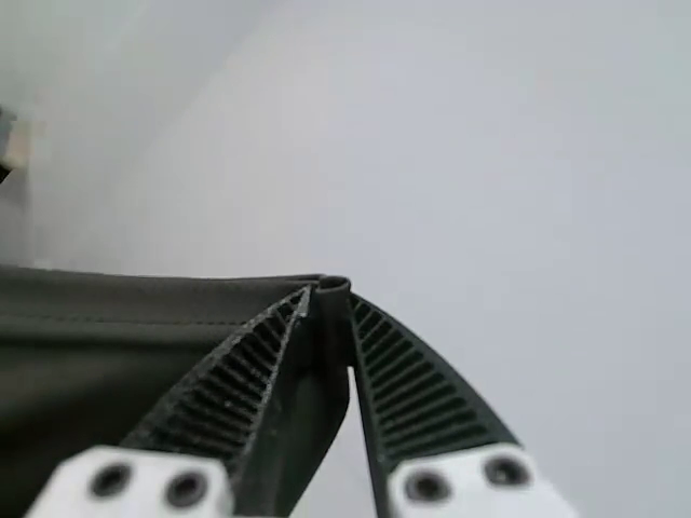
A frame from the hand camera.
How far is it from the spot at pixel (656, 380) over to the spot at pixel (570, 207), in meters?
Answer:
I'd say 0.177 m.
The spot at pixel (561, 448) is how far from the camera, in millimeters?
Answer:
About 454 mm.
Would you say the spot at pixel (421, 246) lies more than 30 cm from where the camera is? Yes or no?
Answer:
yes
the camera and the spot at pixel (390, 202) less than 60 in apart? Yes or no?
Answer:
yes
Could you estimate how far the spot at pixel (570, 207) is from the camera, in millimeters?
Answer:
Approximately 498 mm.
